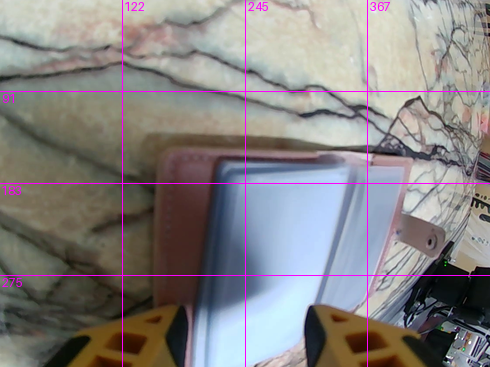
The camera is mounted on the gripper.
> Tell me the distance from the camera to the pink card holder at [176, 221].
Close to 0.081 m.
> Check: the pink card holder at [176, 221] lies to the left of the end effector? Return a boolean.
True
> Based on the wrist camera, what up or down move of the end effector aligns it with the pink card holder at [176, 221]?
I'd say 0.034 m up.
